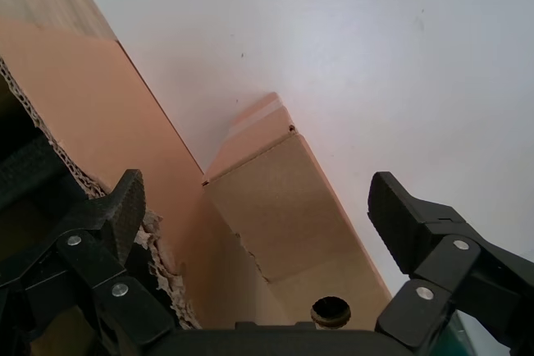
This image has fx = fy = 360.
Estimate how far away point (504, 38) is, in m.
0.307
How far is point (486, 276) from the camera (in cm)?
9.9
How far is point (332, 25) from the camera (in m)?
0.307
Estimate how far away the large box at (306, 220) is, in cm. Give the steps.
Physical size ≈ 4.5 cm
Edges: (251, 254), (338, 201)
Size in pixels = √((338 - 251)² + (254 - 201)²) = 102 px
Depth = focal length × physical size / size in pixels = 360 × 4.5 / 102 = 15.9 cm
